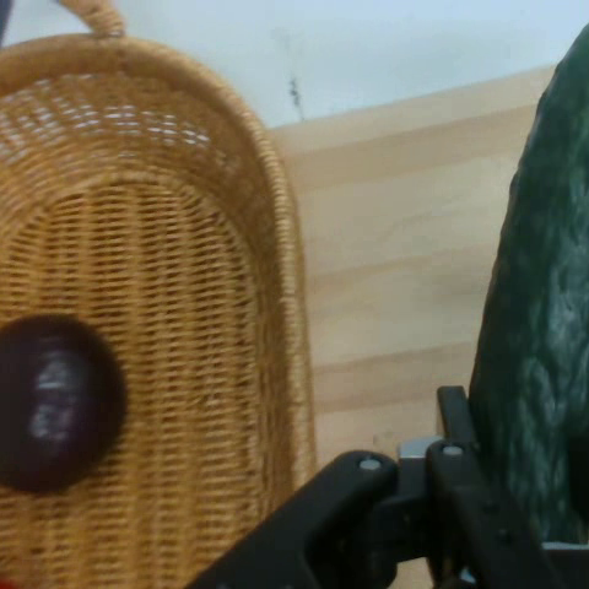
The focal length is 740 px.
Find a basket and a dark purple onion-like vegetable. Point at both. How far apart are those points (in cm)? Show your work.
Basket: at (173, 220), depth ≈ 39.9 cm
Dark purple onion-like vegetable: at (55, 400), depth ≈ 32.6 cm
Gap across the image ≈ 9.1 cm
Depth gap = 39.9 - 32.6 = 7.3 cm
Distance = √(gap across the image² + depth gap²) = √(9.1² + 7.3²) = 11.7 cm
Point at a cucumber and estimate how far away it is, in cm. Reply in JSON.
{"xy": [577, 282], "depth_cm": 15.9}
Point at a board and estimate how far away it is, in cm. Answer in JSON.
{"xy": [393, 306], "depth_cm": 37.0}
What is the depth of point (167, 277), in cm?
39.2
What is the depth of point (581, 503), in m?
0.154
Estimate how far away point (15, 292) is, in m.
0.407
